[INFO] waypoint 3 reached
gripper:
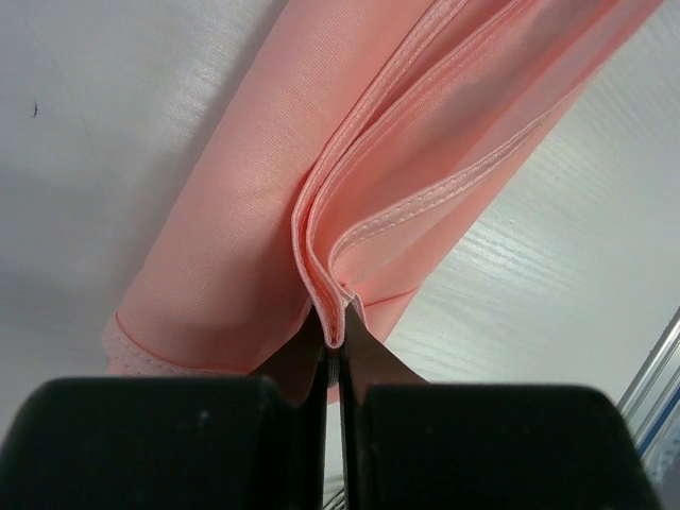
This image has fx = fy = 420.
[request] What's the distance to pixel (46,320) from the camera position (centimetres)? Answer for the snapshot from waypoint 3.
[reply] approximately 12.0 cm
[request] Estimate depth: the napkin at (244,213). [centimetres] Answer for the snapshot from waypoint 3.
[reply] approximately 12.6 cm
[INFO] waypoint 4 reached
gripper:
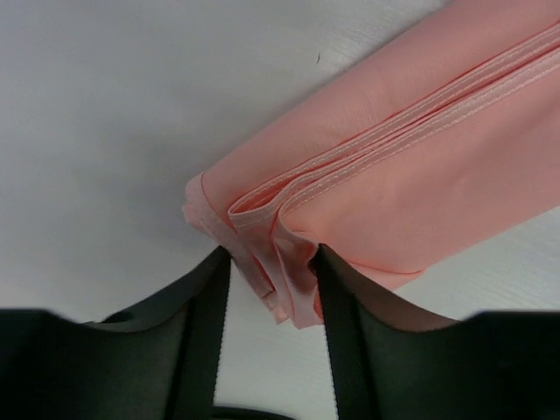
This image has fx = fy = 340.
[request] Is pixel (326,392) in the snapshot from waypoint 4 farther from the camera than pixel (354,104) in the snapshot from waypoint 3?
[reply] no
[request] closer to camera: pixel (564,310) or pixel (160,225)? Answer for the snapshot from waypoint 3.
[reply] pixel (160,225)
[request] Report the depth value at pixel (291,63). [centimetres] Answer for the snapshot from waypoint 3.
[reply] approximately 11.8 cm
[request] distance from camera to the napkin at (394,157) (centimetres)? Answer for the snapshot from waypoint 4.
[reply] approximately 13.3 cm
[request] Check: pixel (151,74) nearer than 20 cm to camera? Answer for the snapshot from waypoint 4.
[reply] yes
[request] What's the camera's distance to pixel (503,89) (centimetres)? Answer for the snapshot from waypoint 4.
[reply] approximately 12.3 cm
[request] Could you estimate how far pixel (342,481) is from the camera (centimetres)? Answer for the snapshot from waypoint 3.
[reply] approximately 6.7 cm
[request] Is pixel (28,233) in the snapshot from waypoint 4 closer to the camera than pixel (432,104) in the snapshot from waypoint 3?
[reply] no
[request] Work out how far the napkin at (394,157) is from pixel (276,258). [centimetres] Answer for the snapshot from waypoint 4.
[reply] approximately 6.1 cm
